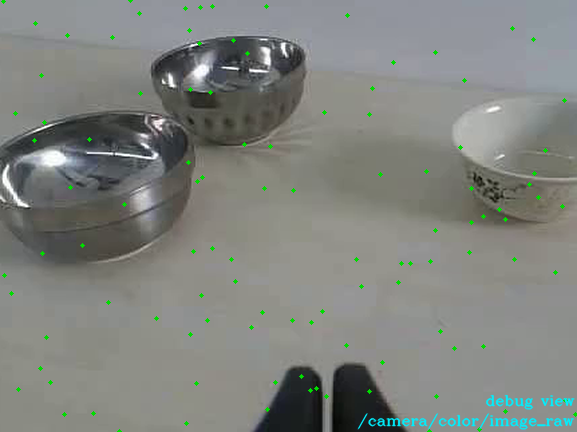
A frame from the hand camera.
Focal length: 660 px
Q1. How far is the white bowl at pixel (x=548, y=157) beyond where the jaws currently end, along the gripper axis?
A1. Roughly 40.0 cm

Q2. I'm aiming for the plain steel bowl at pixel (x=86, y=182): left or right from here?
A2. Left

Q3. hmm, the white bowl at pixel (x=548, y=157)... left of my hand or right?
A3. Right

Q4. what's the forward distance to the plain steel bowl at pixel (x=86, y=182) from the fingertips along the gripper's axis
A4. Roughly 36.3 cm

